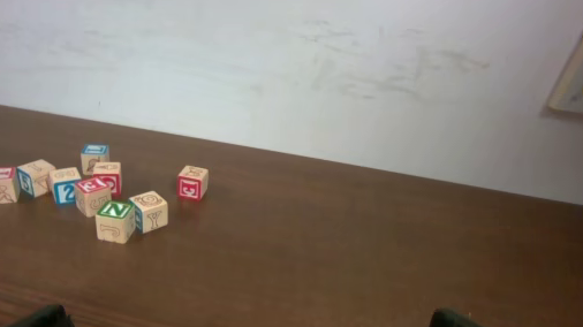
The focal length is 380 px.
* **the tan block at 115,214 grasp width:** 3.8 centimetres
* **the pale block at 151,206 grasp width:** 3.4 centimetres
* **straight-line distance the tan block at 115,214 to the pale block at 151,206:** 3.7 centimetres
